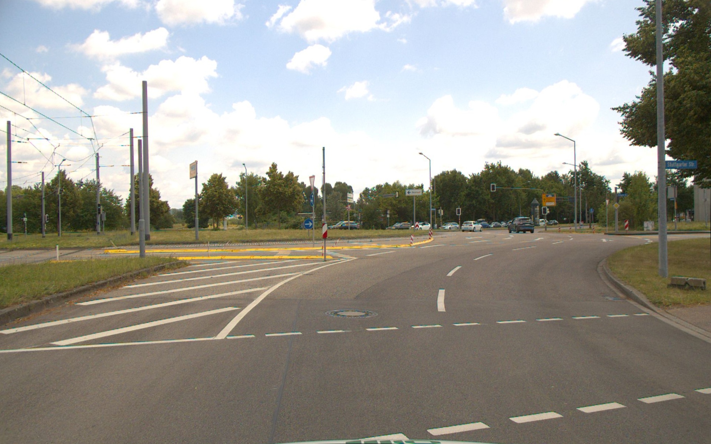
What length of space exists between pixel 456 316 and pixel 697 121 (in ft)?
37.5

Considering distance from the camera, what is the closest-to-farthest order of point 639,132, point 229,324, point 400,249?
point 229,324
point 639,132
point 400,249

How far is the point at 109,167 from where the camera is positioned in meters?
49.2

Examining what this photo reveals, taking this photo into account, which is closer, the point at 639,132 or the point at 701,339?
the point at 701,339

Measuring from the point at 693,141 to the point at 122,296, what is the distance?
63.6 ft

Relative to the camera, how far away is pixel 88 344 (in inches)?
285

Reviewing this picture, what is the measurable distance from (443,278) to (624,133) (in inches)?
396

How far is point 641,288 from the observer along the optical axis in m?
12.1

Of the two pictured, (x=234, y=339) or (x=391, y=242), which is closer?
(x=234, y=339)

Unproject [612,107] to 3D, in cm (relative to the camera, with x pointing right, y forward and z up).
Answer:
(844, 2008, 354)

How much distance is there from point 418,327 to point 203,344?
9.82 ft

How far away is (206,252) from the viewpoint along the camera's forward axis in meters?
24.8

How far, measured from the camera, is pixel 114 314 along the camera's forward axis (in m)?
9.16

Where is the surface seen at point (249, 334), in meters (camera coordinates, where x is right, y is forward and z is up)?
(-1.46, 7.85, -1.46)

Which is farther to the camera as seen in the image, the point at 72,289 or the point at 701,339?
the point at 72,289

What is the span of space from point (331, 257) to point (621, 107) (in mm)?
11040

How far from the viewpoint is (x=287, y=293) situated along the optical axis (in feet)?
39.2

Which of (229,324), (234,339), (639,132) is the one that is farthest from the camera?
(639,132)

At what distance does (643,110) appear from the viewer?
19969 millimetres

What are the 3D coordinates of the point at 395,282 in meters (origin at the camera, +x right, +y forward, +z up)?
(0.80, 13.93, -1.43)

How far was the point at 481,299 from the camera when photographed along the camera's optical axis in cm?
1132

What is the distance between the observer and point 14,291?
10.1 m

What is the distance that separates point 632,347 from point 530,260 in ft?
45.4
